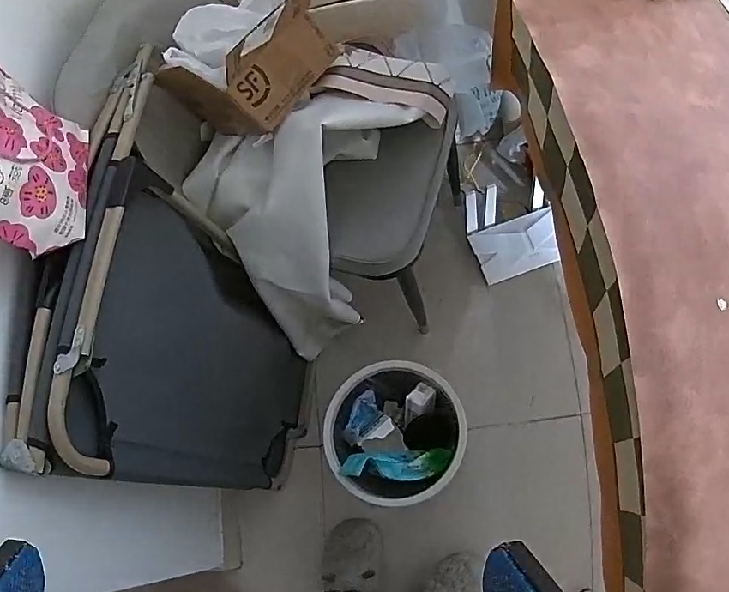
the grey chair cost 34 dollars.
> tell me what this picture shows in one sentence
a cluttered corner seen from above, with a folded dark frame-and-fabric piece, a grey chair piled with stuff, a trash bin and a table edge with a checkered border.
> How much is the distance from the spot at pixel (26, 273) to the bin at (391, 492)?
~68 cm
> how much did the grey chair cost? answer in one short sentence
the grey chair cost 34 dollars.
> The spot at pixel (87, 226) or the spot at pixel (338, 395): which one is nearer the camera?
The spot at pixel (87, 226)
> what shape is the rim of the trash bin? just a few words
round, like a circle
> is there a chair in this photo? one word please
yes
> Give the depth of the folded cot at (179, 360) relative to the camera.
~76 cm
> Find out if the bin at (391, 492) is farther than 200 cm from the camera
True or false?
False
